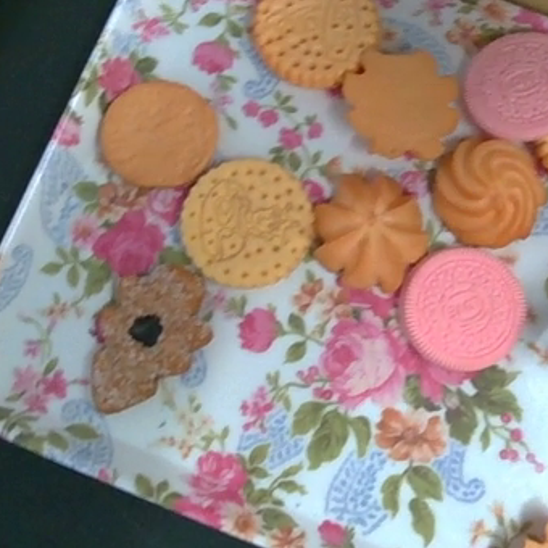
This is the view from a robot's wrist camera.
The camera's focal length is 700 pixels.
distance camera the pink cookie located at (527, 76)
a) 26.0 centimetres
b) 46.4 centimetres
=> a)
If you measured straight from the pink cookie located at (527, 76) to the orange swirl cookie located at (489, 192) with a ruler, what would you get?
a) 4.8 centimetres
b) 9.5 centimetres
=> a)
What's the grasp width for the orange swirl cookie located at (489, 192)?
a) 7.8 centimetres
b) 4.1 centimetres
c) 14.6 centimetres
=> b)
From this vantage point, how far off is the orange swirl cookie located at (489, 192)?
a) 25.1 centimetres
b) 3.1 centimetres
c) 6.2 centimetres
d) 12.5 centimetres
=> a)
